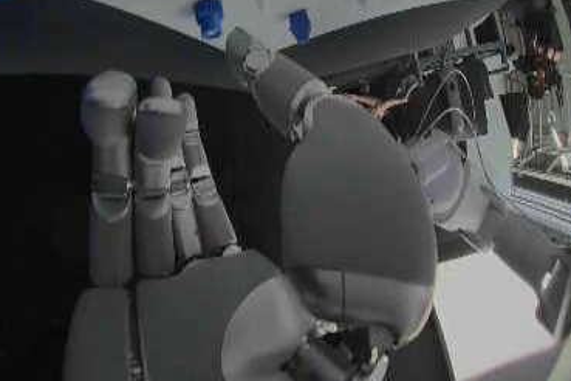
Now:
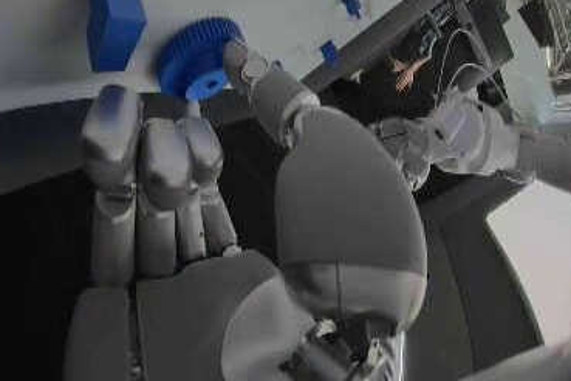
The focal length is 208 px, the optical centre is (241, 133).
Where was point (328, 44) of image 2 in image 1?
[301, 13]
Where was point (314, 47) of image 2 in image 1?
[280, 8]
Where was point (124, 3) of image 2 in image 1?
moved
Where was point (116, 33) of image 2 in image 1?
moved
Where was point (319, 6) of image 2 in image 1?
out of view
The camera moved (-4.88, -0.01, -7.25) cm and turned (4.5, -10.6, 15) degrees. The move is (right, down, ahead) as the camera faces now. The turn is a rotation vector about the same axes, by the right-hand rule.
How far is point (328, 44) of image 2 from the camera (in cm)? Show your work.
In image 1: (301, 13)
Lens distortion: too large to triangulate
Depth by eye ≈ 25.1 cm
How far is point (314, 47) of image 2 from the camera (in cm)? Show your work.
In image 1: (280, 8)
Lens distortion: too large to triangulate
Depth by eye ≈ 25.0 cm
